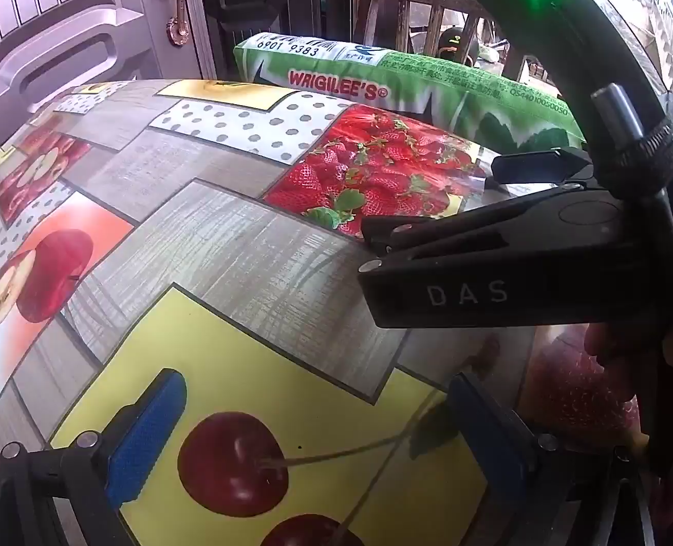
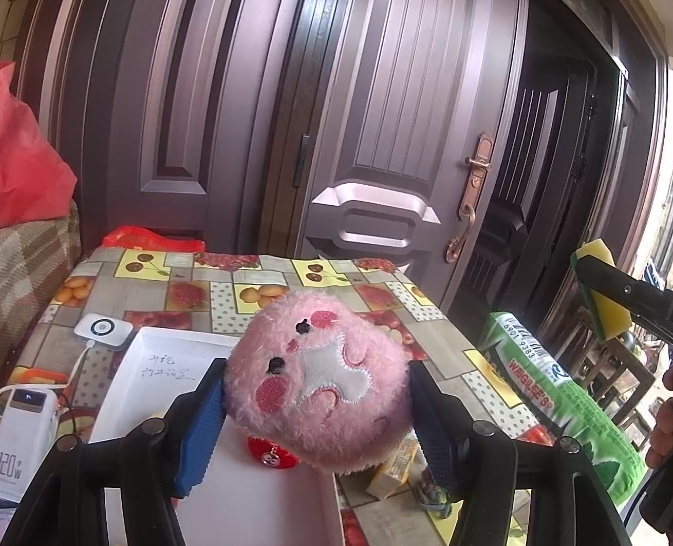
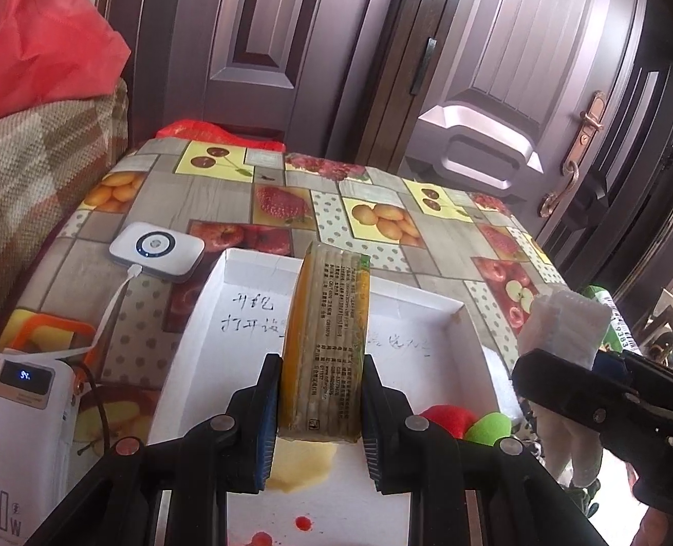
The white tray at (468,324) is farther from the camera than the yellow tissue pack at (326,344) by twenty centimetres.
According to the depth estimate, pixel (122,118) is forty-five centimetres from the camera.
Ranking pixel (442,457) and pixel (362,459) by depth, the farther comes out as pixel (362,459).
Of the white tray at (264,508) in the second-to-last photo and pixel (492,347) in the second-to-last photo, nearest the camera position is the white tray at (264,508) in the second-to-last photo.
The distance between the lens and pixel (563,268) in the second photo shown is one hundred fifty-four centimetres.
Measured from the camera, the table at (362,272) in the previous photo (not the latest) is eighty-one centimetres away.
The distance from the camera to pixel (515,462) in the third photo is six centimetres.
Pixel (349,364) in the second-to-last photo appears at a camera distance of ten centimetres.
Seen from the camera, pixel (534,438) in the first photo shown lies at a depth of six centimetres.
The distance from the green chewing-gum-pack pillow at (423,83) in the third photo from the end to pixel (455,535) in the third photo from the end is forty-five centimetres.
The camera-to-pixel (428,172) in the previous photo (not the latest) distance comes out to one hundred seven centimetres.
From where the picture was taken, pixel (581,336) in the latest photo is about nine centimetres away.
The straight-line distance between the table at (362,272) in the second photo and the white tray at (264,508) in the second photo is sixty-three centimetres.
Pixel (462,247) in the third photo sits forty-nine centimetres from the camera.
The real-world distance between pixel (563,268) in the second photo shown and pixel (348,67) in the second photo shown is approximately one hundred sixty centimetres.
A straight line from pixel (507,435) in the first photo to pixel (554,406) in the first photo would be six centimetres long.
